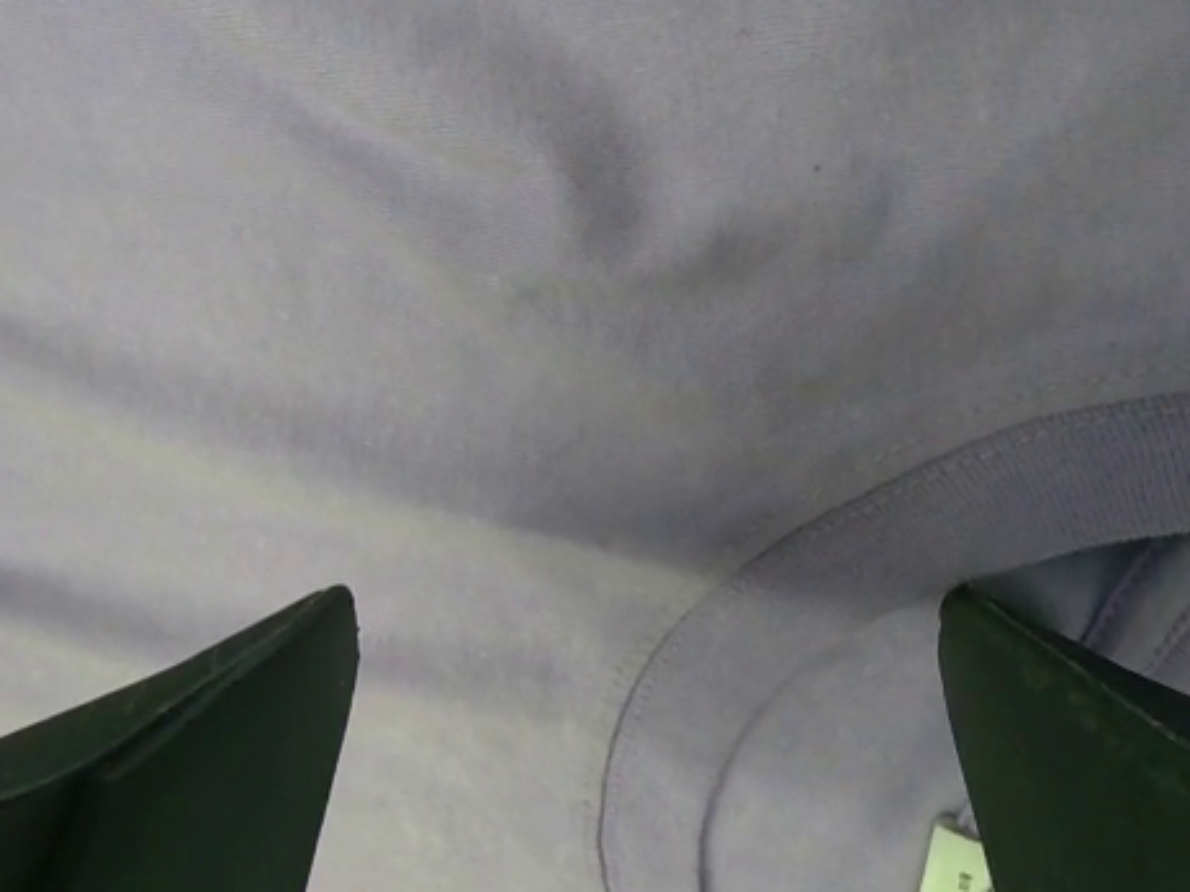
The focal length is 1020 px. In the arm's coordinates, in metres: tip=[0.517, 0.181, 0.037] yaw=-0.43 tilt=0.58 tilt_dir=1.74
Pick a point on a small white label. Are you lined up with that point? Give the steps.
Small white label: pixel (957, 890)
Going straight down, the gripper lands at: (686, 548)
Error right in the image: about 0.050 m
Error up in the image: about -0.061 m
Image right, in the arm's axes = (cos(yaw), sin(yaw)) = (cos(-0.43), sin(-0.43)) = (0.909, -0.417)
Image up, in the arm's axes = (-sin(yaw), cos(yaw)) = (0.417, 0.909)
Move = error right * image right + error up * image up = 0.050 * (0.909, -0.417) + (-0.061) * (0.417, 0.909) = (0.020, -0.076) m
Goal = tip + move = (0.517, 0.181) + (0.020, -0.076) = (0.537, 0.105) m
Length of the move = sqrt(0.020^2 + (-0.076)^2) = 0.079 m
Lined up (within 0.02 m)? 0.079 >= 0.02, so no
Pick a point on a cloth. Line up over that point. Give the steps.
Cloth: pixel (666, 260)
Going straight down, the gripper lands at: (686, 548)
Error right in the image: about -0.002 m
Error up in the image: about 0.047 m
Image right, in the arm's axes = (cos(yaw), sin(yaw)) = (cos(-0.43), sin(-0.43)) = (0.909, -0.417)
Image up, in the arm's axes = (-sin(yaw), cos(yaw)) = (0.417, 0.909)
Move = error right * image right + error up * image up = -0.002 * (0.909, -0.417) + 0.047 * (0.417, 0.909) = (0.018, 0.044) m
Goal = tip + move = (0.517, 0.181) + (0.018, 0.044) = (0.535, 0.225) m
Length of the move = sqrt(0.018^2 + 0.044^2) = 0.048 m
Lined up before the move (within 0.02 m)? 0.048 >= 0.02, so no
